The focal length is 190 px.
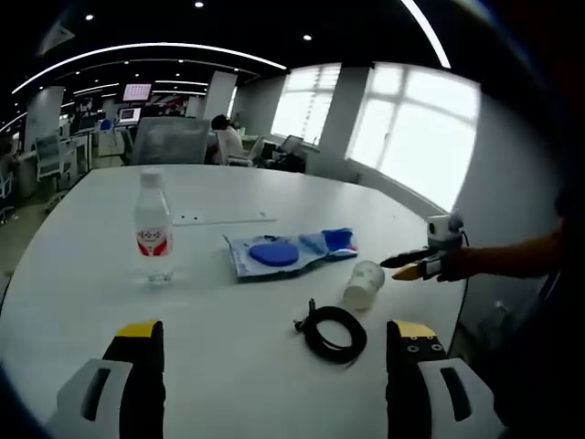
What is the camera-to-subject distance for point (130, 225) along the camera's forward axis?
36.8 cm

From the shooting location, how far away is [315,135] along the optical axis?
324.2cm

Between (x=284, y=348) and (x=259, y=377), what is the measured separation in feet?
0.191

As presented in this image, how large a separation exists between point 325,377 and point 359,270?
21.4cm

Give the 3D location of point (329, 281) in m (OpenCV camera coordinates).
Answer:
(0.089, 0.102, 0.381)

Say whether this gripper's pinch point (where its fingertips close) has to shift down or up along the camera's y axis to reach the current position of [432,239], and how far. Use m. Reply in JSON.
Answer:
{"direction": "up", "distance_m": 0.034}

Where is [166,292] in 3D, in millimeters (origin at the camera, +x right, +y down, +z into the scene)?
(-195, 100, 264)

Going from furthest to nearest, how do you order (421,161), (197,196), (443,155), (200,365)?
(421,161) > (443,155) > (197,196) > (200,365)

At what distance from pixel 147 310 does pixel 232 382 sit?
16.5 centimetres

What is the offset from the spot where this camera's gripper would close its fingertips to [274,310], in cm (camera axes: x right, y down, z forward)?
(-1.5, 7.7, 17.0)

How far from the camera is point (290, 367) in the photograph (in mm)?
215

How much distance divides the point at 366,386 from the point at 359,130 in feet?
10.124

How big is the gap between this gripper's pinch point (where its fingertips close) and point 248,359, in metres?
0.155

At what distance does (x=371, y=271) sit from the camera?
0.343 meters

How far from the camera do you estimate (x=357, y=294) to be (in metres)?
0.325

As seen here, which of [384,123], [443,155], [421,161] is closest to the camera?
[443,155]

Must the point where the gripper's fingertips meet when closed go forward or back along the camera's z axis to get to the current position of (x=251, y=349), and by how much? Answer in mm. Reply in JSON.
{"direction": "forward", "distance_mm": 102}

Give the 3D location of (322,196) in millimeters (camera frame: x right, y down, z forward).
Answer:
(157, -151, 819)

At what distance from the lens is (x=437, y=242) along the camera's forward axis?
30.3 centimetres

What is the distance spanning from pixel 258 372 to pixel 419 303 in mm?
406

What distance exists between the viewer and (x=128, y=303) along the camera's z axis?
0.217m

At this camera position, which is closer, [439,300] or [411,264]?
[411,264]

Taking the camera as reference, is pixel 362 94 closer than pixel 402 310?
No

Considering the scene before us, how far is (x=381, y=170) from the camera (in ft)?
7.557

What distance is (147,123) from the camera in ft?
2.691

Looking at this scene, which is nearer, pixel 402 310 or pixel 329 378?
pixel 329 378

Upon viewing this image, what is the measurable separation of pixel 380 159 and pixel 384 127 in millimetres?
478
